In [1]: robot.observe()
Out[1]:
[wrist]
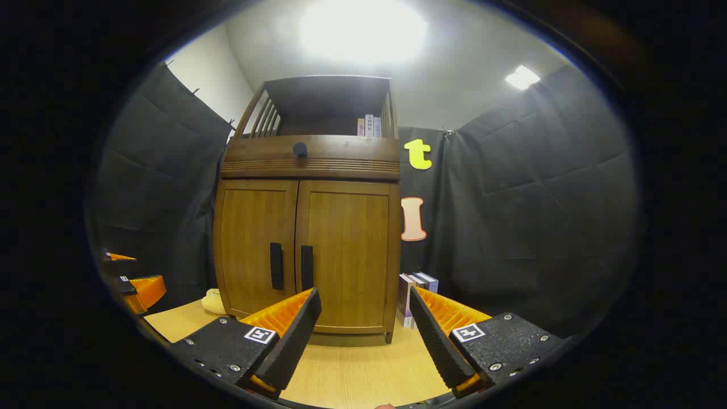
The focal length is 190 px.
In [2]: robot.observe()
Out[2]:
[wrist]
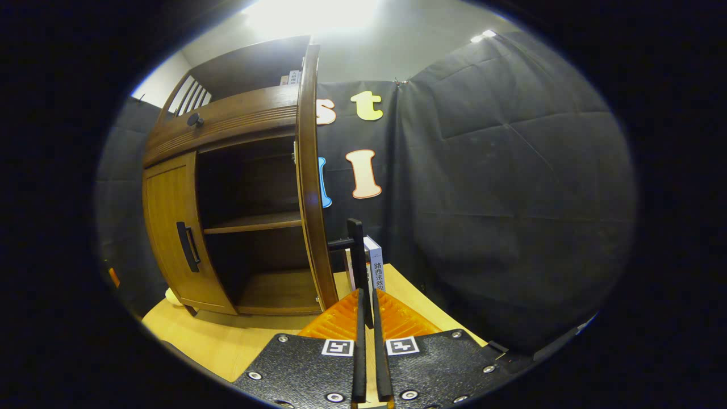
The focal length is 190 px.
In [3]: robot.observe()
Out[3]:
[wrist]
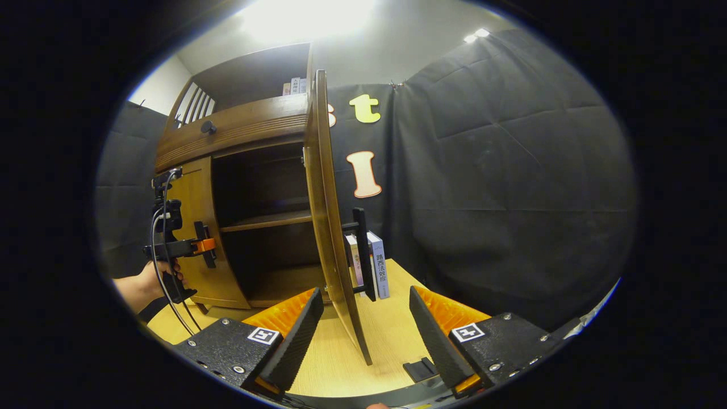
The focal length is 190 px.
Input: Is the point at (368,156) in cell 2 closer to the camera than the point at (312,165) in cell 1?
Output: no
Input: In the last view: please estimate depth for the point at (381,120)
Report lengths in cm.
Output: 116.9
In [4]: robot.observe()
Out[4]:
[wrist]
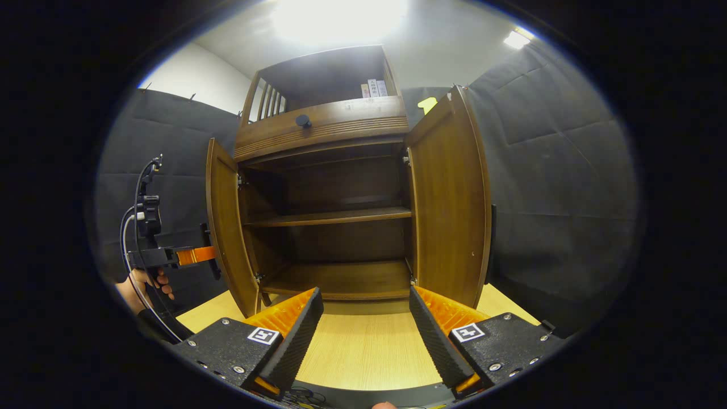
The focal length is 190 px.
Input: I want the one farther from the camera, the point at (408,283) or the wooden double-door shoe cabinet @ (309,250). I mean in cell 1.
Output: point at (408,283)
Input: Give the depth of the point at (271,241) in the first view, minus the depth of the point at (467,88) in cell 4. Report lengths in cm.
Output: -40.0
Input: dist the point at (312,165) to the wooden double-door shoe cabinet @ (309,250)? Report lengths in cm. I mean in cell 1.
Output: 27.0
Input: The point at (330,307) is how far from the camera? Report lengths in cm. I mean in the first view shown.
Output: 45.1
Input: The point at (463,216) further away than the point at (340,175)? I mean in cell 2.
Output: no
